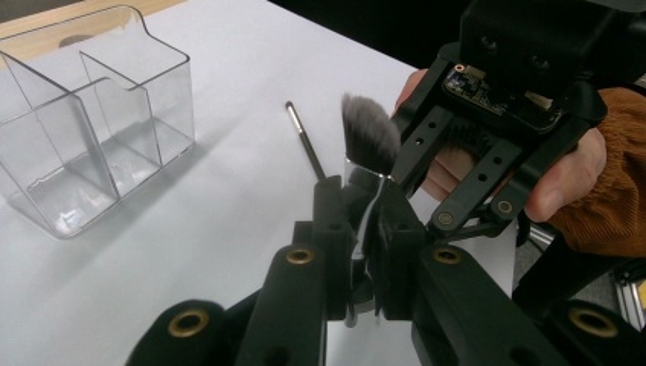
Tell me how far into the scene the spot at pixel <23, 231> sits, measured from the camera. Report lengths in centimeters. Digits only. 21.8
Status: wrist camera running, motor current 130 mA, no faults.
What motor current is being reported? The reported motor current is 130 mA.
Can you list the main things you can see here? Clear divided box, brush, thin dark stick, black grippers, a person's hand
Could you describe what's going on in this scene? A black gripper is holding a brush with soft grey bristles above a white surface. A clear divided box sits to the left, and a thin dark stick lies near the middle. On the right, a hand with a rusty-brown sleeve is next to another black gripper-like device.
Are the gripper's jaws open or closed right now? Closed around a brush
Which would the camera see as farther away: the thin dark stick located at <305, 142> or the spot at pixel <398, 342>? thin dark stick located at <305, 142>
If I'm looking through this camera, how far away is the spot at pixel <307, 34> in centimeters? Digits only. 47.6
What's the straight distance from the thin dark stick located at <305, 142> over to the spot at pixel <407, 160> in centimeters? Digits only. 19.9
